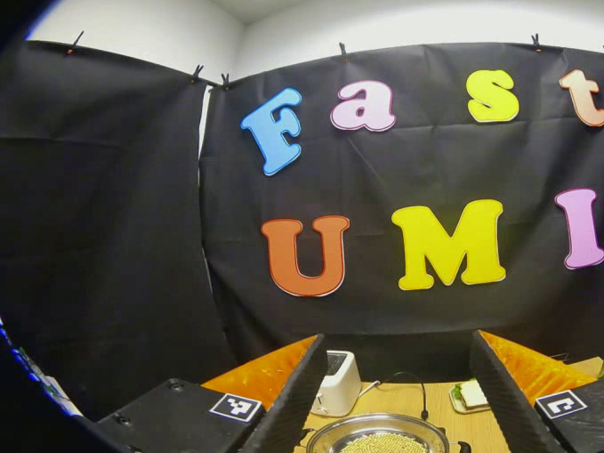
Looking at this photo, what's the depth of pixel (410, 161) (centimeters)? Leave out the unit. 79.1
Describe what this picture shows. A gripper with two orange-sided fingers reaches toward a table with a metal pan of small pale pieces and a white appliance, in front of a black backdrop with big colourful letters.
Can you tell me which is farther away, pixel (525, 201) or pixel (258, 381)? pixel (525, 201)
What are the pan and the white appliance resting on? They are on a light wooden table.
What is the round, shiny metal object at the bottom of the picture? A metal pan or bowl
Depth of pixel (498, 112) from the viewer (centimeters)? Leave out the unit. 67.3
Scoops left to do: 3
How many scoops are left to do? There are 3 scoops left to do.
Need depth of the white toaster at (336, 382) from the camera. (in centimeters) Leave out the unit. 58.3
